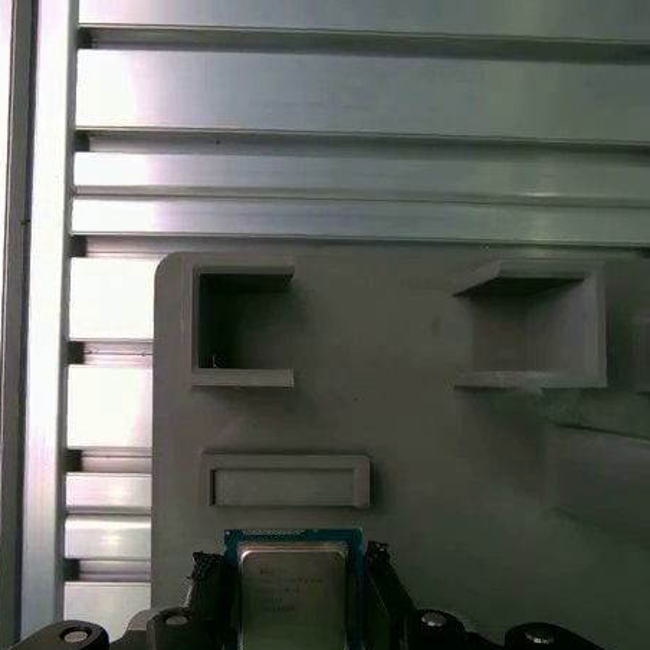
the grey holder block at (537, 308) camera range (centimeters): 19.6
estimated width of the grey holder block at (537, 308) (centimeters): 4.6
